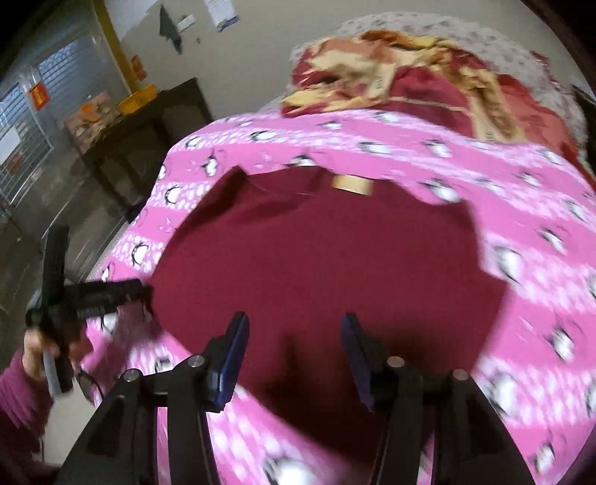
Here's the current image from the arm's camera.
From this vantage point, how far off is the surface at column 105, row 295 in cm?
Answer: 18.3 centimeters
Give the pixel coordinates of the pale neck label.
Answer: column 352, row 185
